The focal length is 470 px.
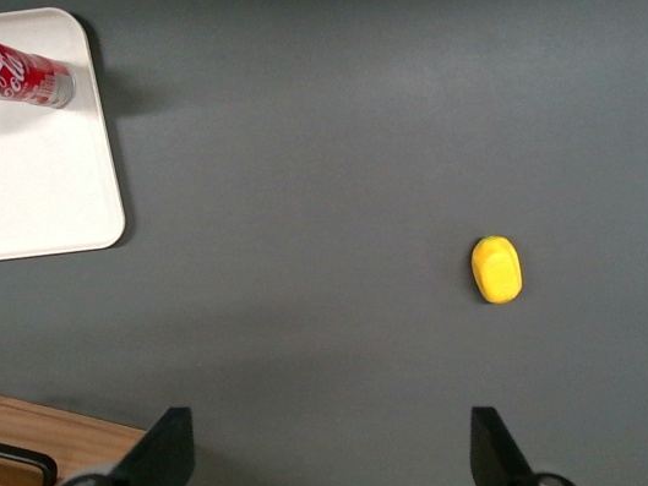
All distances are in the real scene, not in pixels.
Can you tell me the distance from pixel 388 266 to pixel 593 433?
356mm

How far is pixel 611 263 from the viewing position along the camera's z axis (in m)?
0.55

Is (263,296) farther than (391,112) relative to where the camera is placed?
Yes

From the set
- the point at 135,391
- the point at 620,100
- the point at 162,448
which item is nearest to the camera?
the point at 162,448

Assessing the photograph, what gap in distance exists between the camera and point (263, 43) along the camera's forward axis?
1.744 feet

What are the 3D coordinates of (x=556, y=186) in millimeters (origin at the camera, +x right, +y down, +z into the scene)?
(274, -67, 538)

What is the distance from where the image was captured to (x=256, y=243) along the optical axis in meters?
0.57

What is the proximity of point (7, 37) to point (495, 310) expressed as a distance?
2.103ft

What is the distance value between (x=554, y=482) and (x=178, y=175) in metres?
0.54

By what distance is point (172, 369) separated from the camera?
0.61 metres

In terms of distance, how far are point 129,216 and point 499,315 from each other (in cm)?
46.3

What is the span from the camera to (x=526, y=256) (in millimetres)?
554

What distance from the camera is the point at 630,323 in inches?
22.08

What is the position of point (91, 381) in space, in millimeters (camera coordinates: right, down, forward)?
(-296, 177, 615)

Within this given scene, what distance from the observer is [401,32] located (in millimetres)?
521

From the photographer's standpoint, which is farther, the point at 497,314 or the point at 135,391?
the point at 135,391

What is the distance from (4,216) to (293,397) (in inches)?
16.17

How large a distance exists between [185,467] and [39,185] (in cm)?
54.2

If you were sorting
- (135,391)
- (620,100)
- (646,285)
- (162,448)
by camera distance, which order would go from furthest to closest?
(135,391) > (646,285) > (620,100) > (162,448)

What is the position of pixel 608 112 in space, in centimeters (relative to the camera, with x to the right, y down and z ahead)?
(32.6, -15.1, 52.1)

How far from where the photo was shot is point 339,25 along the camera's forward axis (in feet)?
1.72

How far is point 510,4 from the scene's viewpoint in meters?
0.51
